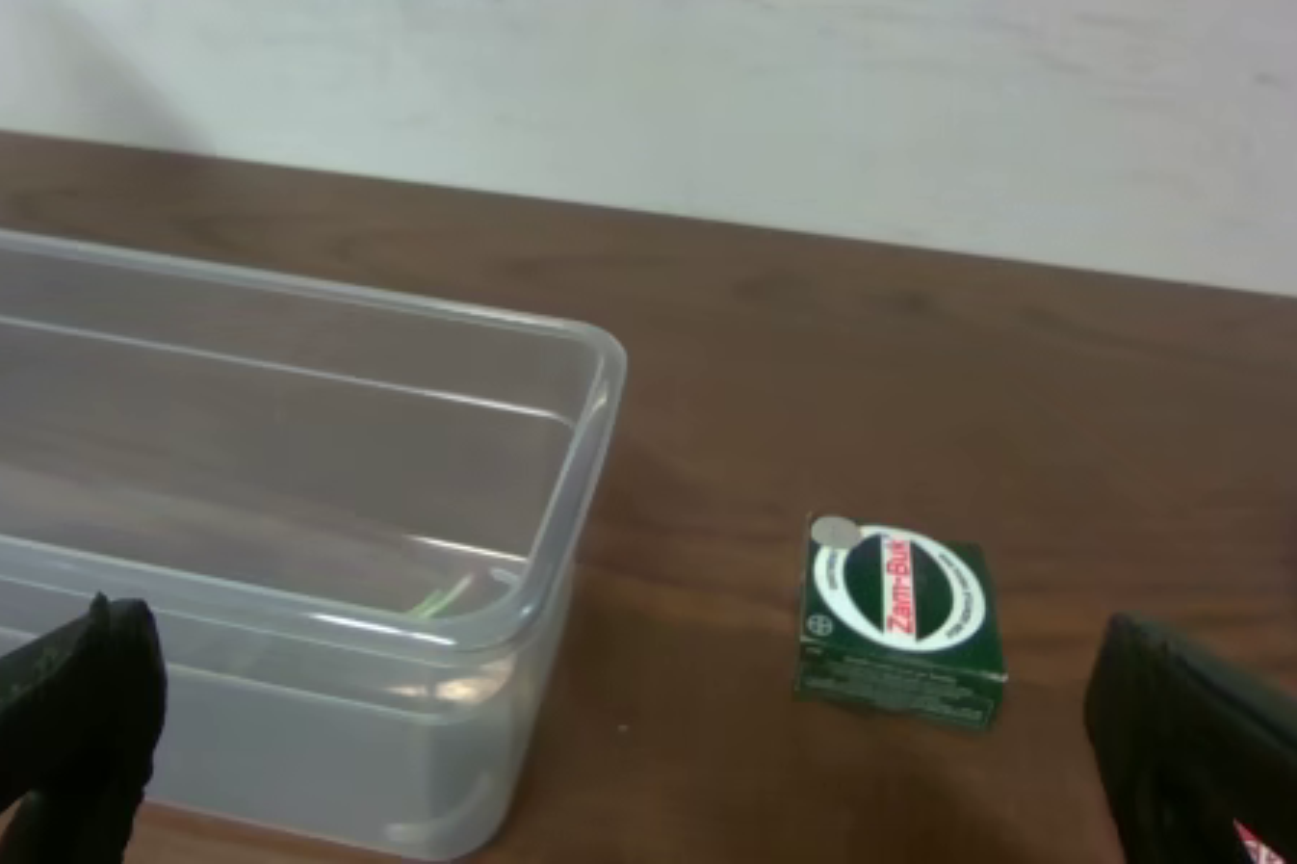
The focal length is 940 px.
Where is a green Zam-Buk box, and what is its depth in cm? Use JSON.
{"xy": [899, 622], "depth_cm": 29.5}
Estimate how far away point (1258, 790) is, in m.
0.071
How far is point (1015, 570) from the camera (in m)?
0.357
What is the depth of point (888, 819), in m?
0.266
